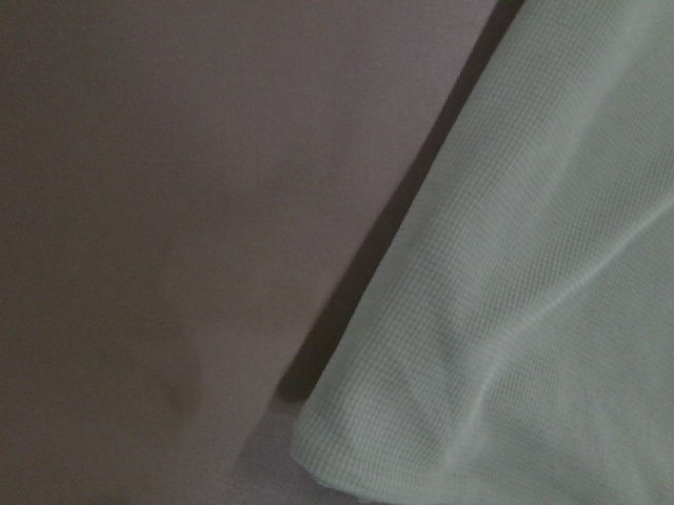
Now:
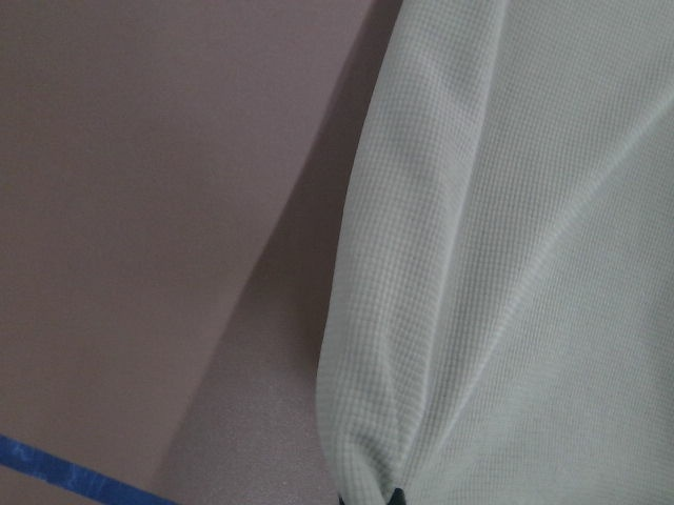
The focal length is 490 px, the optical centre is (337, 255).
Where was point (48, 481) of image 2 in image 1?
out of view
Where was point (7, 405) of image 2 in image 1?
out of view
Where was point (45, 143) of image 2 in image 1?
[73, 295]
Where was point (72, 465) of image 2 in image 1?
out of view
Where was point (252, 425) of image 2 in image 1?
out of view
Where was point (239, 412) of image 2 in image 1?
out of view
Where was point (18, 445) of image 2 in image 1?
out of view
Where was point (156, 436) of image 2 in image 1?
out of view
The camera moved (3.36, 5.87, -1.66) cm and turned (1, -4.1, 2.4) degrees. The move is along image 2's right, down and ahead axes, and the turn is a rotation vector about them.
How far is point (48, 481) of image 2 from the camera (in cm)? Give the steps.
In image 1: out of view, so can't triangulate
Depth by eye ≈ 17.9 cm
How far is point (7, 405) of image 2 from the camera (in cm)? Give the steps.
In image 1: out of view, so can't triangulate
Depth by eye ≈ 17.6 cm
